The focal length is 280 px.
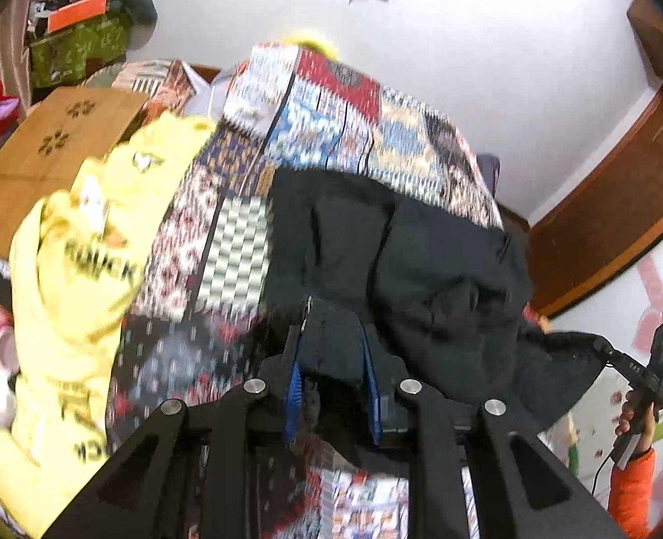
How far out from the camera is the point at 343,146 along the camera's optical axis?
1.686ft

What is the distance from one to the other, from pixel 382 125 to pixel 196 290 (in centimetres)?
55.4

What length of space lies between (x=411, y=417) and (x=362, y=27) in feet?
4.68

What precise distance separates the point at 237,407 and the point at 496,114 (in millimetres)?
1776

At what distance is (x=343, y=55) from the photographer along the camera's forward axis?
1043 mm

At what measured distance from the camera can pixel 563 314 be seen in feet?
3.38

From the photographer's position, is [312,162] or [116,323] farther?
[312,162]

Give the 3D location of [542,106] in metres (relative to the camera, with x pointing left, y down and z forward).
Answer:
(-1.274, -0.969, 1.088)

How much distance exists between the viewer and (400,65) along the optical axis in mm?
1069

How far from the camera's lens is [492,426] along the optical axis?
55mm

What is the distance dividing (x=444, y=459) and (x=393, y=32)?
4.788ft

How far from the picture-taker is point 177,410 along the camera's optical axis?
0.204 ft

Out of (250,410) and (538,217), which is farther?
(538,217)

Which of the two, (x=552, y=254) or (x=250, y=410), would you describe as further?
(x=552, y=254)

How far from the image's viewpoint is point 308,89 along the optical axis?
461 mm

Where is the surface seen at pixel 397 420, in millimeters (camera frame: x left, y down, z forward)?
(-18, 42, 67)

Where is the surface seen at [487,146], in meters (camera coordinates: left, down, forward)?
(-0.977, -0.763, 1.419)

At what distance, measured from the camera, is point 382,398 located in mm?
74

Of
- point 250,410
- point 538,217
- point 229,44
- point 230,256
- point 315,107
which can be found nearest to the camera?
point 250,410

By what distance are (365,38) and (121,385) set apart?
145.7 centimetres

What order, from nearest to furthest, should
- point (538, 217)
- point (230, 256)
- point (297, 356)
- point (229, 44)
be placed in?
point (297, 356) < point (230, 256) < point (229, 44) < point (538, 217)

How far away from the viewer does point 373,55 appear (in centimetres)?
103.6

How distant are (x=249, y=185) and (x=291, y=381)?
39.1cm
